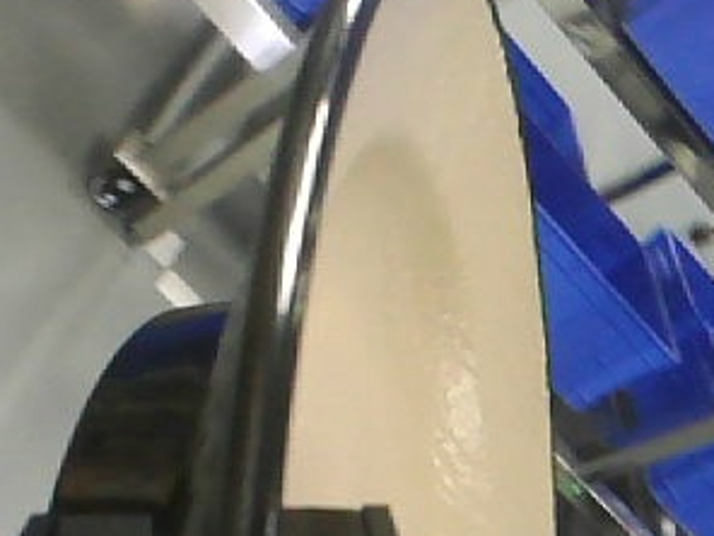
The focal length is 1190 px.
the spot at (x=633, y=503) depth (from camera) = 1.787m
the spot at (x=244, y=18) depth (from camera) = 1.401m
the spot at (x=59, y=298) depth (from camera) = 1.502m
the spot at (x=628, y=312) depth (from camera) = 1.662m
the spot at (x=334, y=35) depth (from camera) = 0.122m
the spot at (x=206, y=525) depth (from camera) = 0.095m
